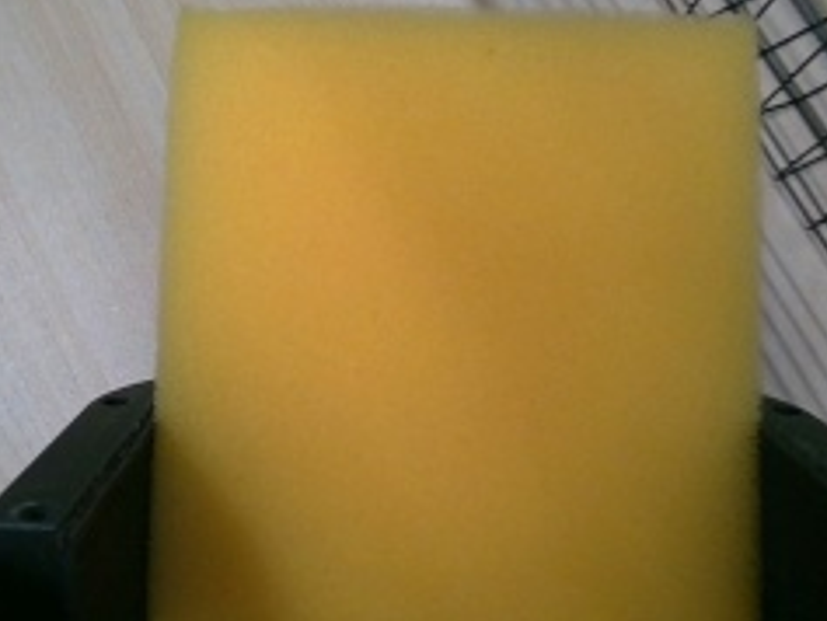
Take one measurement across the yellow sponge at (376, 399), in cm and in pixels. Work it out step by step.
True size ≈ 6.6 cm
Endpoints: (158, 399), (755, 399)
Apparent size = 755 - 158 = 597 px
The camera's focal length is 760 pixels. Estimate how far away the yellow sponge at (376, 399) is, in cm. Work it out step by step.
Distance = focal length * true size / apparent size = 760 * 6.6 / 597 = 8.4 cm
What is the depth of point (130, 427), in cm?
8.3
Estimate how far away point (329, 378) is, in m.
0.08
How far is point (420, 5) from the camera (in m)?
0.17
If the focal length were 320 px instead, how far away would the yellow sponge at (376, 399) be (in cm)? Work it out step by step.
Distance = focal length * true size / apparent size = 320 * 6.6 / 597 = 3.5 cm
